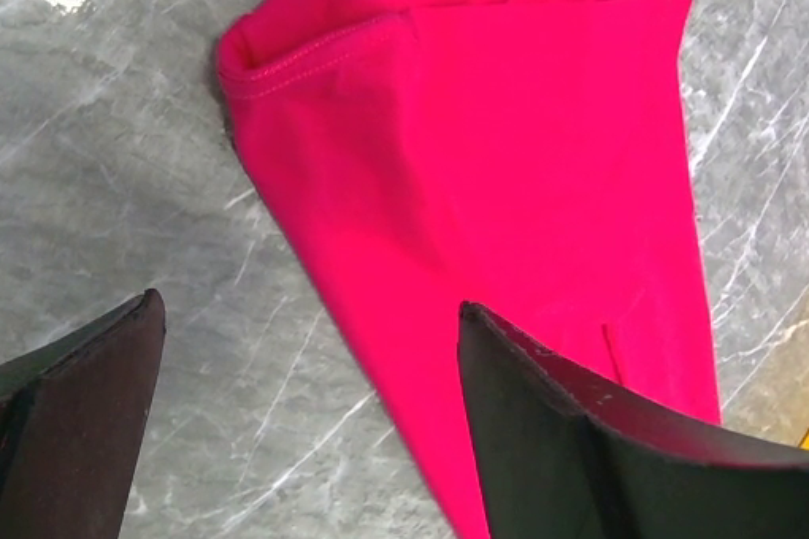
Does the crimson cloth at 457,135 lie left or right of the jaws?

right

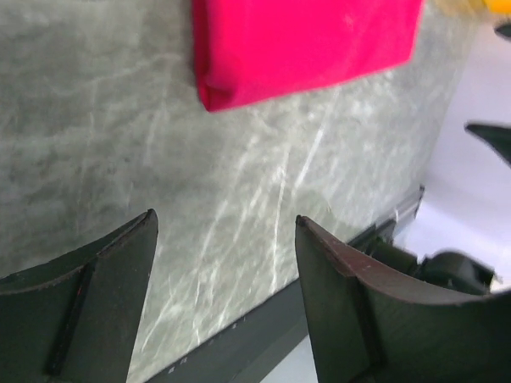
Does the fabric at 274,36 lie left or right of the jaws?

right

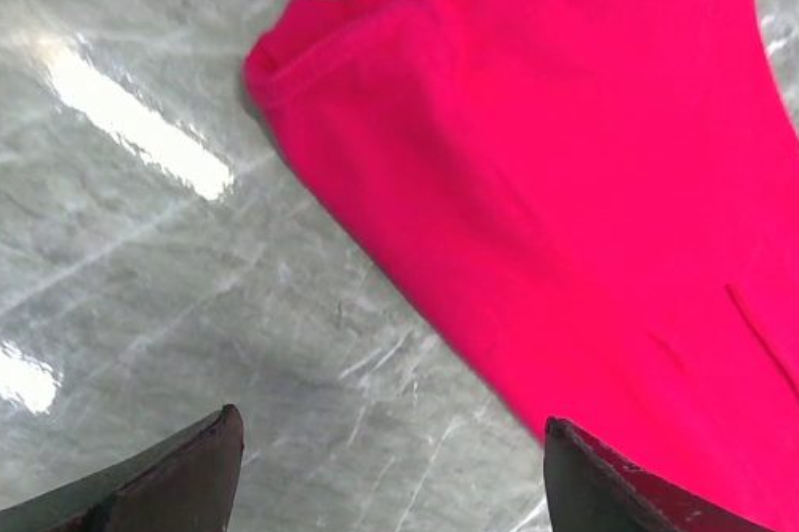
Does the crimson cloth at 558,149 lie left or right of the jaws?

right

